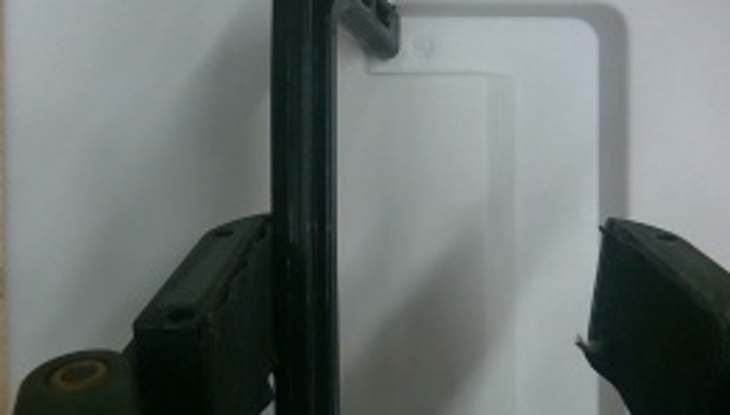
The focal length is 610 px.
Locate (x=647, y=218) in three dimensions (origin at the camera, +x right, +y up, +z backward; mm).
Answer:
(67, -3, -142)

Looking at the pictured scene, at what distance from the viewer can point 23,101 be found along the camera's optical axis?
149mm

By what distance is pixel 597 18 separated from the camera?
14.5cm

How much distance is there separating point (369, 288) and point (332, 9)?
6.9 cm

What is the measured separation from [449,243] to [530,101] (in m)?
0.04

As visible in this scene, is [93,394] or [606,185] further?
[606,185]

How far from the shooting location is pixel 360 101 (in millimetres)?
146

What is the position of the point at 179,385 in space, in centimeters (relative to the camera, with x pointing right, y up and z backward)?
(-2.2, -2.1, -7.2)

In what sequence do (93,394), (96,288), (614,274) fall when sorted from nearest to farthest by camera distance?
1. (93,394)
2. (614,274)
3. (96,288)

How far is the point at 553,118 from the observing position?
14.5cm

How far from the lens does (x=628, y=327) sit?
8.8 centimetres

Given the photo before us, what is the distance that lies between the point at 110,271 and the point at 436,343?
77 millimetres

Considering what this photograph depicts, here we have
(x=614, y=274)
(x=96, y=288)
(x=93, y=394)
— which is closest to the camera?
(x=93, y=394)

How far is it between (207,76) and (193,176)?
0.03 metres

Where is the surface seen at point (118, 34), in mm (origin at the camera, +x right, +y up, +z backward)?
(-59, 41, -149)

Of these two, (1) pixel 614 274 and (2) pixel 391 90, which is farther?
(2) pixel 391 90

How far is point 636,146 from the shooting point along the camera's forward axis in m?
0.14

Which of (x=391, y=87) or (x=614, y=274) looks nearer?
(x=614, y=274)

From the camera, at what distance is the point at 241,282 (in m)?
0.08

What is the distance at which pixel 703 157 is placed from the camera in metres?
0.14

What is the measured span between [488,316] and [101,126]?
0.10 meters

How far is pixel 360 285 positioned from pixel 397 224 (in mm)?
17

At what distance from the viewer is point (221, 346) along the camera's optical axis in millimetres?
74
